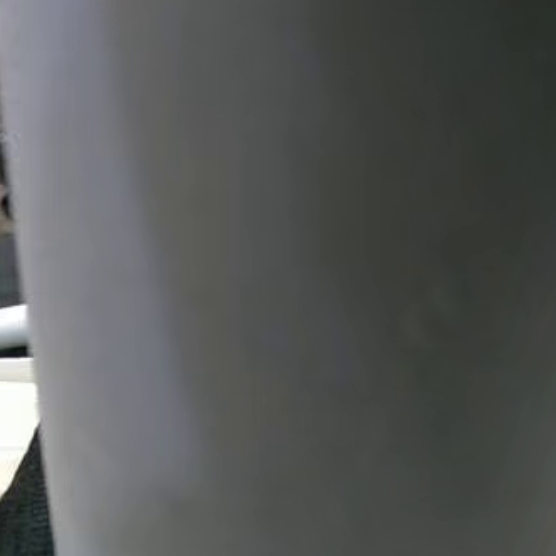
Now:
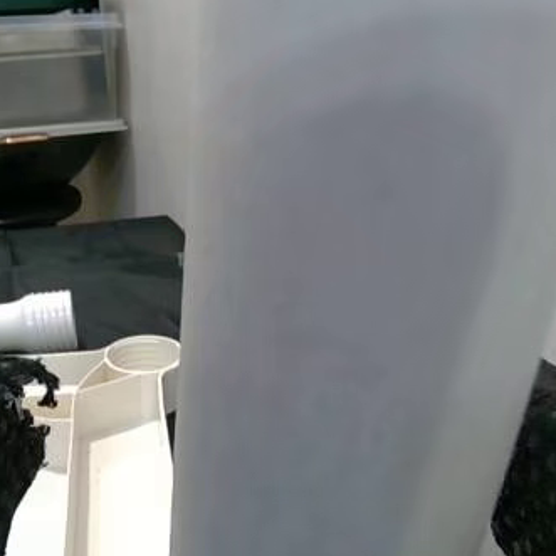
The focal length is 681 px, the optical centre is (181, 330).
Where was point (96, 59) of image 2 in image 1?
hidden
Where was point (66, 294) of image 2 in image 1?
hidden
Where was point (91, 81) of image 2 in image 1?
hidden
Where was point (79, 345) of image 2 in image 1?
hidden
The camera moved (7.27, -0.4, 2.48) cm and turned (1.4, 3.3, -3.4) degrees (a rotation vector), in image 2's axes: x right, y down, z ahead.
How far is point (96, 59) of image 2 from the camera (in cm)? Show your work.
Match in image 1: hidden, so can't triangulate
Depth by eye ≈ 83.8 cm
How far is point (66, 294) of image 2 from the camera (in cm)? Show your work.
Match in image 1: hidden, so can't triangulate
Depth by eye ≈ 47.4 cm
